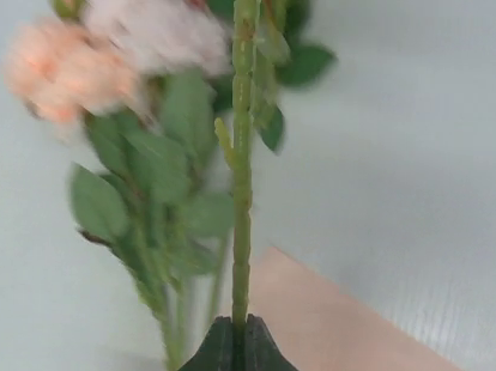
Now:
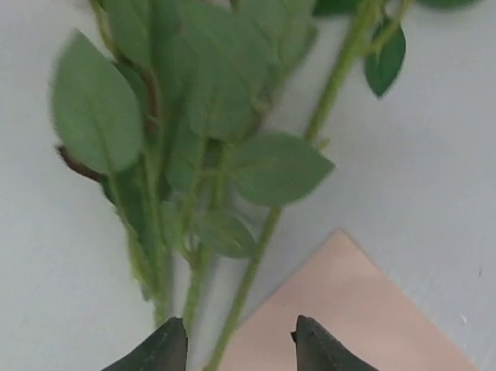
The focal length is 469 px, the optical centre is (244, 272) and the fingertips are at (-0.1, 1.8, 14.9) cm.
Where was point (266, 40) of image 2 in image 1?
[182, 142]
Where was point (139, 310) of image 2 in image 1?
[151, 324]
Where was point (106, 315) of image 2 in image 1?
[130, 333]
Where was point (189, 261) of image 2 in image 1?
[173, 285]
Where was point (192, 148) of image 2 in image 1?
[159, 214]
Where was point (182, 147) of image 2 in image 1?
[154, 215]
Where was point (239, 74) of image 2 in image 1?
[172, 165]
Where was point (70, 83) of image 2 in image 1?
[79, 194]
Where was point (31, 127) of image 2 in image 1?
[65, 224]
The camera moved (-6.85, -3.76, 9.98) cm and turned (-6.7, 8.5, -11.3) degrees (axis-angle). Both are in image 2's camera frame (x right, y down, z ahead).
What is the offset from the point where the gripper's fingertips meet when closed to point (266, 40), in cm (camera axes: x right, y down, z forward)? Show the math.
Match in image 1: (182, 142)
Lens distortion: small
Corrected for the turn = (182, 142) rotated by (6.7, -8.5, 11.3) degrees = (140, 59)
Shift in x = 140 - 266 = -126 px
Pixels from centre = 140 - 244 = -104 px
Depth = (focal length * move right - pixels from centre * move ahead) / shift = (469 * (-6.85) - (-104) * 9.98) / (-126) = (-3212.65 - (-1037.92)) / (-126) = -2174.73 / (-126) = 17.3 cm
Right of the camera = (x - centre x) * depth / focal length = (266 - 244) * 17.3 / 469 = 0.8 cm
Down from the camera = (y - centre y) * depth / focal length = (40 - 272) * 17.3 / 469 = -8.6 cm
Offset = (right, down, depth) - fingertips = (0.8, -8.6, 17.3) - (-0.1, 1.8, 14.9) = (0.9, -10.4, 2.4) cm
Between the fingers? no
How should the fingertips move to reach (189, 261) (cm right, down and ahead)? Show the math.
Match in image 1: (173, 285)
Lens distortion: small
Corrected for the turn = (173, 285) rotated by (6.7, -8.5, 11.3) degrees = (104, 208)
Shift in x = 104 - 189 = -85 px
Pixels from centre = 104 - 244 = -140 px
Depth = (focal length * move right - pixels from centre * move ahead) / shift = (469 * (-6.85) - (-140) * 9.98) / (-85) = (-3212.65 - (-1397.2)) / (-85) = -1815.45 / (-85) = 21.4 cm
Right of the camera = (x - centre x) * depth / focal length = (189 - 244) * 21.4 / 469 = -2.5 cm
Down from the camera = (y - centre y) * depth / focal length = (261 - 272) * 21.4 / 469 = -0.5 cm
Offset = (right, down, depth) - fingertips = (-2.5, -0.5, 21.4) - (-0.1, 1.8, 14.9) = (-2.4, -2.3, 6.5) cm
Between the fingers? no
